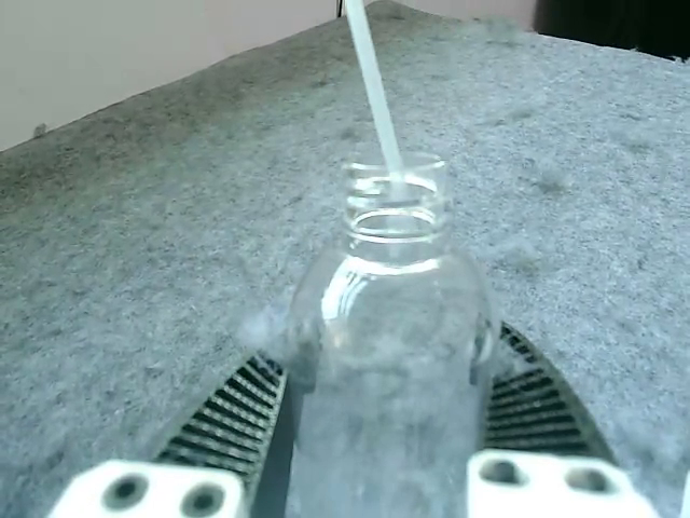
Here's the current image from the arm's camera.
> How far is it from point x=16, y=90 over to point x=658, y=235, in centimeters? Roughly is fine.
approximately 48 centimeters
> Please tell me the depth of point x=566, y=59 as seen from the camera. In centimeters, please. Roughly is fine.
approximately 50 centimeters
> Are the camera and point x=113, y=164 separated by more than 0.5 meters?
no
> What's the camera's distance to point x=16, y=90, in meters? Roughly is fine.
approximately 0.39 meters
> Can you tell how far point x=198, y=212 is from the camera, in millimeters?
approximately 326 millimeters
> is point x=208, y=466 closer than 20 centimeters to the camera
yes
